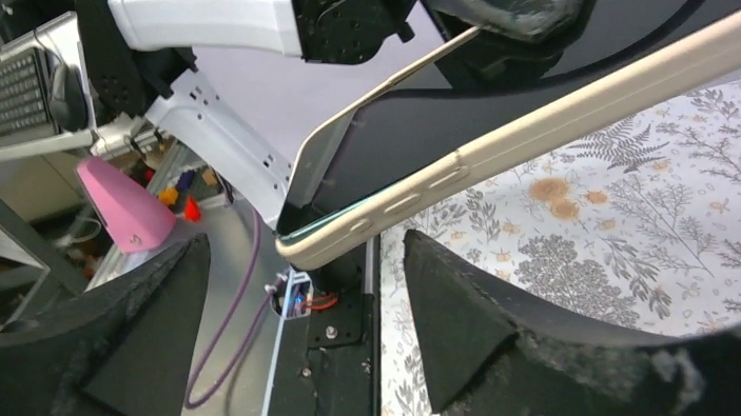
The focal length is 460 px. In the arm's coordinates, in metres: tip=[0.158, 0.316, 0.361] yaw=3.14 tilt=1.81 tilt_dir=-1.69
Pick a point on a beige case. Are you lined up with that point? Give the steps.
Beige case: at (712, 52)
Going straight down, the gripper lands at: (305, 239)
Gap right in the picture ~ 0.101 m
Gap up in the picture ~ -0.028 m (measured parallel to the ground, though from here the point appears above the landing spot)
Picture right, in the arm's axes = (cos(yaw), sin(yaw)) = (cos(3.14), sin(3.14)) = (-1.000, 0.002)
Picture up, in the arm's axes = (-sin(yaw), cos(yaw)) = (-0.002, -1.000)
Move = gap right * picture right + gap up * picture up = 0.101 * (-1.000, 0.002) + (-0.028) * (-0.002, -1.000) = (-0.101, 0.028) m
New position = tip + move = (0.158, 0.316) + (-0.101, 0.028) = (0.057, 0.344) m
Distance to move = sqrt((-0.101)**2 + 0.028**2) = 0.105 m
Lined up (within 0.02 m)? 0.105 >= 0.02, so no
